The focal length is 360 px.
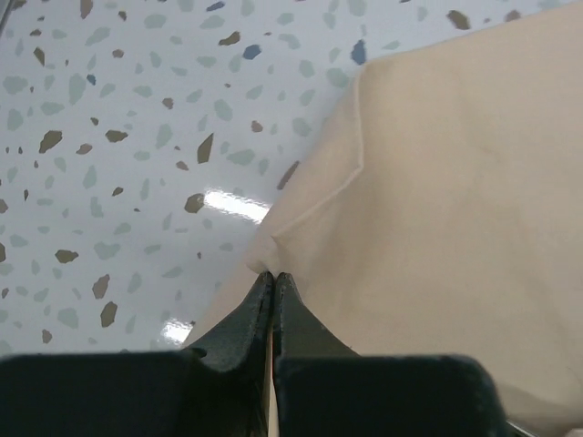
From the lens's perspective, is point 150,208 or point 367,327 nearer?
point 367,327

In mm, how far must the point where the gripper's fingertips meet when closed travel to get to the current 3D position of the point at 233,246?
137

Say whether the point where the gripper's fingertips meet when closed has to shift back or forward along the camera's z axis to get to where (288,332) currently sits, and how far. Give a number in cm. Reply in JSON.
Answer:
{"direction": "back", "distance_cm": 6.2}

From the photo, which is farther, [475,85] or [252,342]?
[475,85]

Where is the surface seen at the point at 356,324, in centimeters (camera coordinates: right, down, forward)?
(4.4, 7.7, 26.5)

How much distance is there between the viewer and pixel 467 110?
0.277m

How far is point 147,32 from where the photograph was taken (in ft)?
0.998

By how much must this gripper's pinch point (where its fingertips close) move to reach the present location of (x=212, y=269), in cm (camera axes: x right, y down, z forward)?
(-5.8, 1.3, 13.0)

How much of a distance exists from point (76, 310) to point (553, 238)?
1.224ft

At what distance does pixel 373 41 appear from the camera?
0.289 metres

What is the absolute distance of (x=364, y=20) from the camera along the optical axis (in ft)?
0.955

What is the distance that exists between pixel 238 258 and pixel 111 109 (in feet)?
0.550

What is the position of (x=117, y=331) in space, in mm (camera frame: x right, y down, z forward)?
(-143, 87, 278)

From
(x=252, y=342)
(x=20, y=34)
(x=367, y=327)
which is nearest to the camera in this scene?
(x=252, y=342)

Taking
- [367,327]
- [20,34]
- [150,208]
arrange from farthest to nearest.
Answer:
[20,34]
[150,208]
[367,327]

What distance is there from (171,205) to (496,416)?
283mm

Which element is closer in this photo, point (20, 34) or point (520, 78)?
point (520, 78)

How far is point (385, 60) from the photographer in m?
0.285

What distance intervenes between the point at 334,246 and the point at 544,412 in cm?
18.8

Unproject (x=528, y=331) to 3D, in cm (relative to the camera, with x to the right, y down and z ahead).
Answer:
(16.8, 8.0, 25.5)

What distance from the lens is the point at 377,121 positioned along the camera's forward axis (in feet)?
0.917

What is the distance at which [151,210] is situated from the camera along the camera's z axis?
0.287 metres

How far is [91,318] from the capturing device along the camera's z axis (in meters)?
0.281

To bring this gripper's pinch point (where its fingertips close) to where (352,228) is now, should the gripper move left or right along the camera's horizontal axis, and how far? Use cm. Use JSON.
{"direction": "right", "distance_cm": 4.9}

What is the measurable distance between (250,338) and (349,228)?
7.55 inches

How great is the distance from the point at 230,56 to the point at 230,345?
0.908 ft

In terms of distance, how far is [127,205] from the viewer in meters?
0.289
